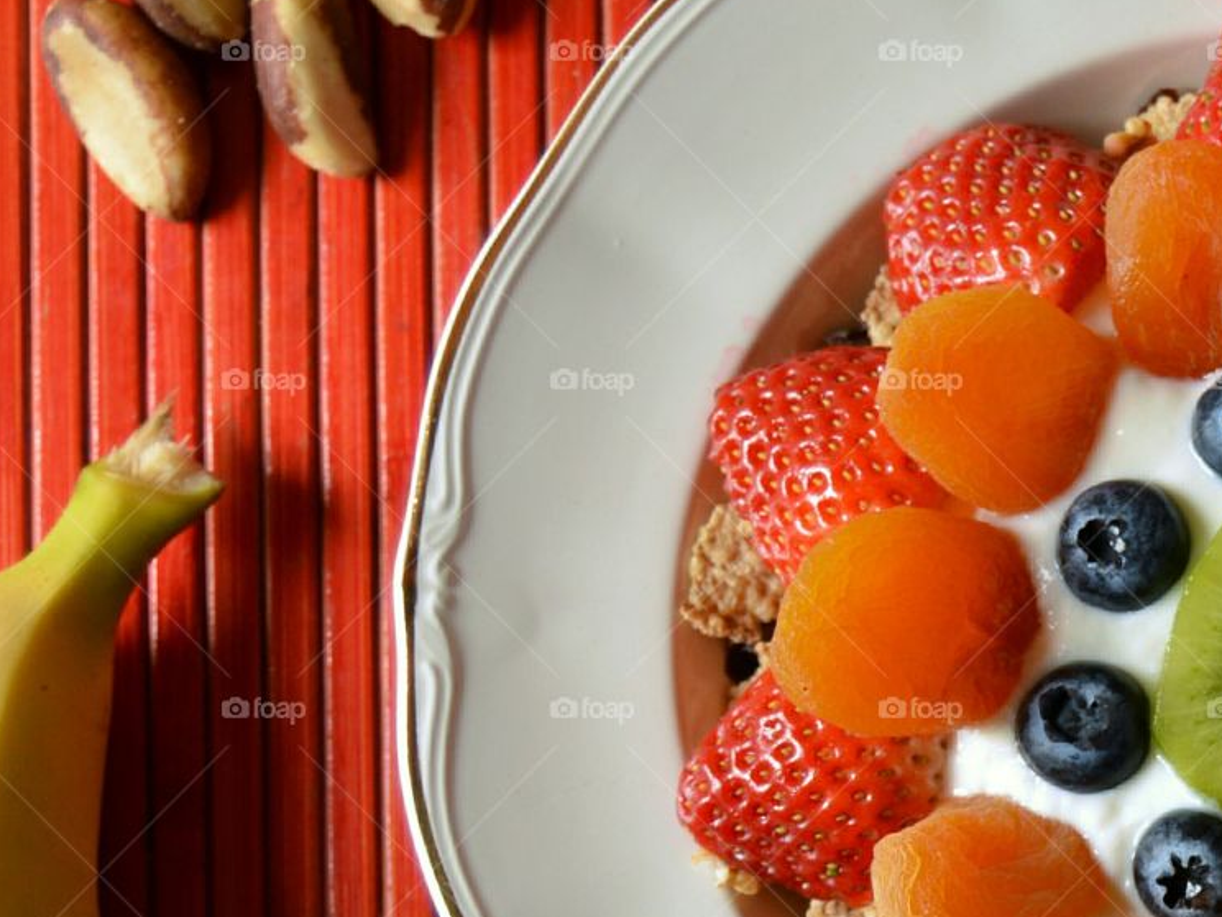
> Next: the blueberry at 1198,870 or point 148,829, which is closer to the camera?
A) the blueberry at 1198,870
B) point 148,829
A) the blueberry at 1198,870
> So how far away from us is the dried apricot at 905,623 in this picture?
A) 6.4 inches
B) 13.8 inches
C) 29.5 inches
B) 13.8 inches
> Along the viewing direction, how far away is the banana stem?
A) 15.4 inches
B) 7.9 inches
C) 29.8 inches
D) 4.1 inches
A) 15.4 inches
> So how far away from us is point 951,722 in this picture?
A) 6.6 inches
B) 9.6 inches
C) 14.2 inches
C) 14.2 inches
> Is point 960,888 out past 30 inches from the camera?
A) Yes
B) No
B) No
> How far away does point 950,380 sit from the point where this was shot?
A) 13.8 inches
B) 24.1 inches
A) 13.8 inches
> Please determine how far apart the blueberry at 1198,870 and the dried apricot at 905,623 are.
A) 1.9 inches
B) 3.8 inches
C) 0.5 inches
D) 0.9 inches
A) 1.9 inches
